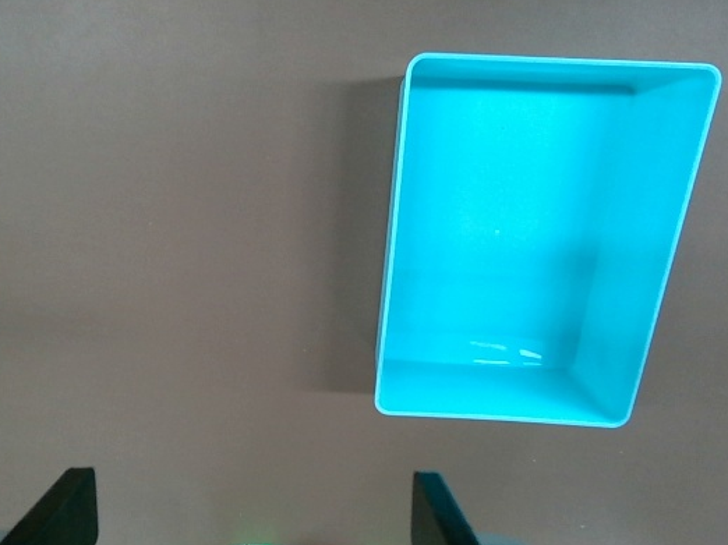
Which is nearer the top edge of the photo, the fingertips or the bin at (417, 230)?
the bin at (417, 230)

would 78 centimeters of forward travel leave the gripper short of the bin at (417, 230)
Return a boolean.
false

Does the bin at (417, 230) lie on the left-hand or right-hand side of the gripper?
right

